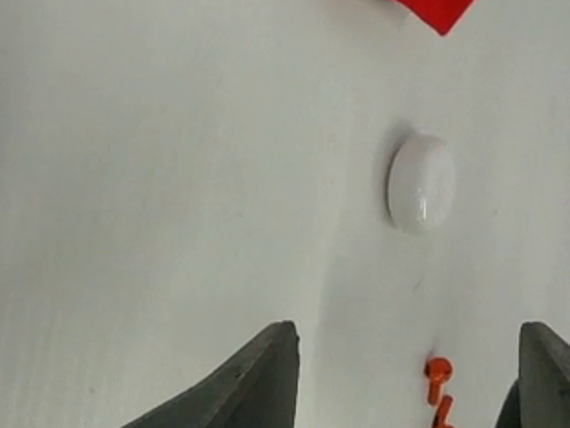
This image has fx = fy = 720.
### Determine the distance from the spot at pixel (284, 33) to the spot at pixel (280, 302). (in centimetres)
Approximately 10 centimetres.

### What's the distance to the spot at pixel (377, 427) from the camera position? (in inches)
The depth is 14 inches.

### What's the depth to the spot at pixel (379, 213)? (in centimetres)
About 33 centimetres from the camera.

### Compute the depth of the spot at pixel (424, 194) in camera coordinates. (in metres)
It's about 0.33 metres away.

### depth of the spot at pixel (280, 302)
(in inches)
11 inches from the camera.

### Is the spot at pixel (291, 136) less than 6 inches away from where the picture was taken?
no

